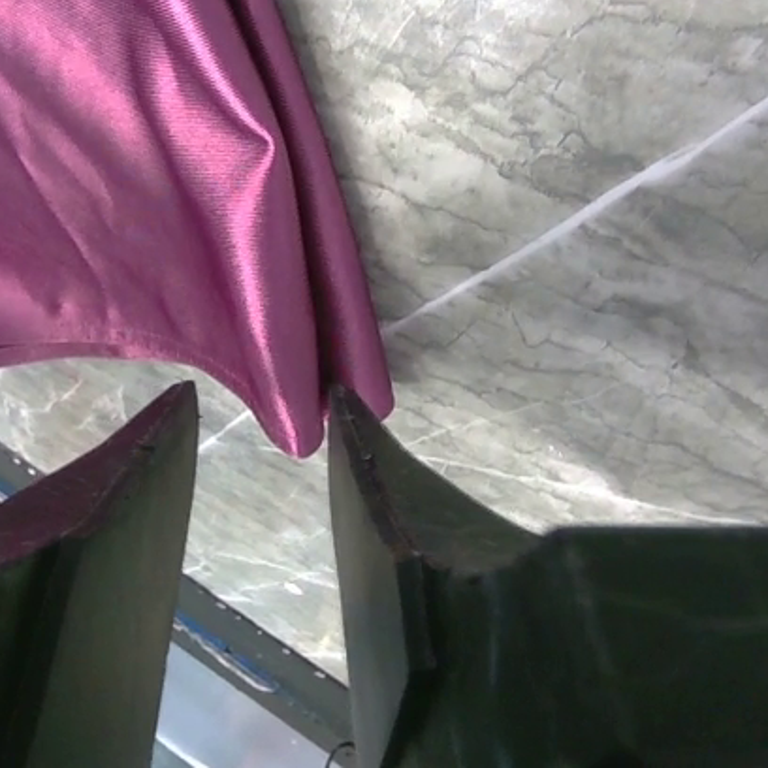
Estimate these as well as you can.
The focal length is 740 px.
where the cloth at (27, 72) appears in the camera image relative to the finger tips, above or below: Above.
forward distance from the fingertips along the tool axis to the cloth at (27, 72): 9 cm.
